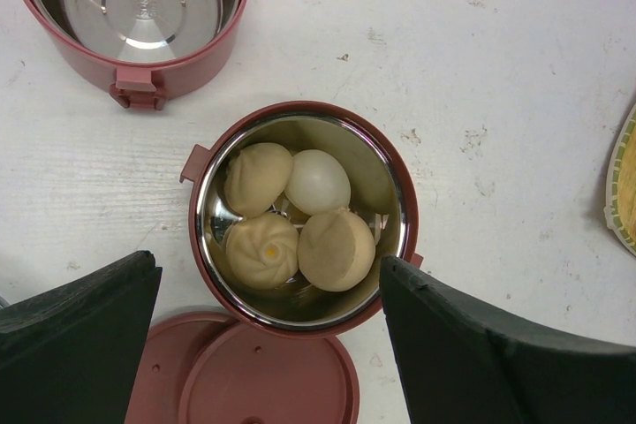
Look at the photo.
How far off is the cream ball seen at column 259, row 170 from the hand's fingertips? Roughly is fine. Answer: About 121 mm
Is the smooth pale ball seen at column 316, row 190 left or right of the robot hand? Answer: Right
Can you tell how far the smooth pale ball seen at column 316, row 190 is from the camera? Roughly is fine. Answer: About 282 mm
